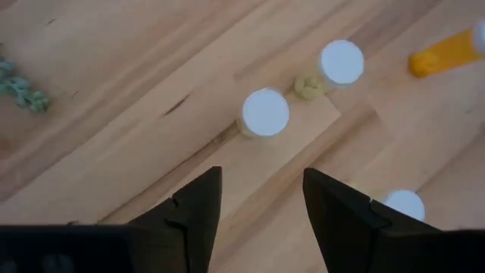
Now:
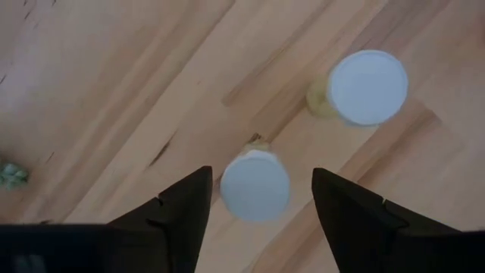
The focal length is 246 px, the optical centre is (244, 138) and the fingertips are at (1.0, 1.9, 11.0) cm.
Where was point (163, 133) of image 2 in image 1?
[180, 91]
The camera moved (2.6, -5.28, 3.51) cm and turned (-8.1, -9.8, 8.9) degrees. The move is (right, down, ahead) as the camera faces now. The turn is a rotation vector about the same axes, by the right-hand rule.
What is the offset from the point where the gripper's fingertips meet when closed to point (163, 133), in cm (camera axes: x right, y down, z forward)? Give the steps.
In image 1: (180, 91)
Lens distortion: small
Without the rotation = (180, 91) rotated by (8.1, 9.8, -8.9) degrees = (213, 63)
Shift in y = 63 − 133 = -70 px
Pixels from centre = 63 − 138 = -75 px
Depth = (focal length × move down − pixels from centre × move ahead) / shift = (246 × (-5.28) − (-75) × 3.51) / (-70) = (-1298.88 − (-263.25)) / (-70) = -1035.63 / (-70) = 14.8 cm
Right of the camera = (x − centre x) × depth / focal length = (163 − 244) × 14.8 / 246 = -4.9 cm
Down from the camera = (y − centre y) × depth / focal length = (133 − 138) × 14.8 / 246 = -0.3 cm
From the fingertips = (right, down, depth) − fingertips = (-4.9, -0.3, 14.8) − (1.0, 1.9, 11.0) = (-5.9, -2.2, 3.8) cm
Would closing now pinch that exact spot? no
